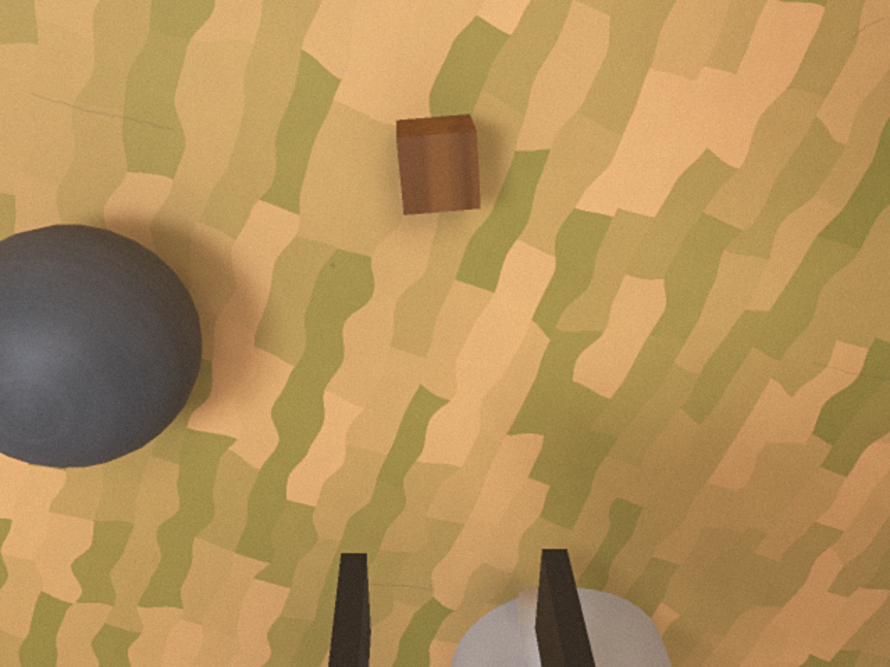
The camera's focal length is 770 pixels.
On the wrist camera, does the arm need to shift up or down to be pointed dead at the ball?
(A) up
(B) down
A
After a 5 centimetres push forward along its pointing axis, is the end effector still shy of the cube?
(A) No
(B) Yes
B
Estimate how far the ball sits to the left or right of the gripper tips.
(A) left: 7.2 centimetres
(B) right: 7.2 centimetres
A
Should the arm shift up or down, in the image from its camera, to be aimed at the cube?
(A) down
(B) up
B
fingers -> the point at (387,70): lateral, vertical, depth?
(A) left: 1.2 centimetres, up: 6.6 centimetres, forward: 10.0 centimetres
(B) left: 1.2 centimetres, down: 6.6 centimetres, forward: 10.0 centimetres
A
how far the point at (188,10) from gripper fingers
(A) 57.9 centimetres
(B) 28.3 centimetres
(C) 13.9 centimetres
C
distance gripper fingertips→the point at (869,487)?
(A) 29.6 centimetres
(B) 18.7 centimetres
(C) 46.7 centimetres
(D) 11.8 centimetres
B
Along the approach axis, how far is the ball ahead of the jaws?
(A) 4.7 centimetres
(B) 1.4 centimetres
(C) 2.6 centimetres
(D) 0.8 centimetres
A
